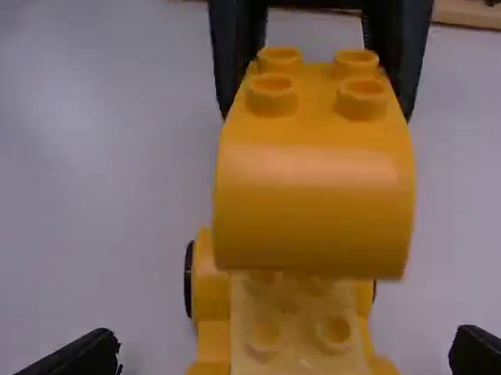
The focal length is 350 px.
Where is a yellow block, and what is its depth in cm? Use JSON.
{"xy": [315, 179], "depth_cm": 5.5}
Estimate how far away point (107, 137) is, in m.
0.189
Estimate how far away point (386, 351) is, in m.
0.125
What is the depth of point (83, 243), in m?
0.143
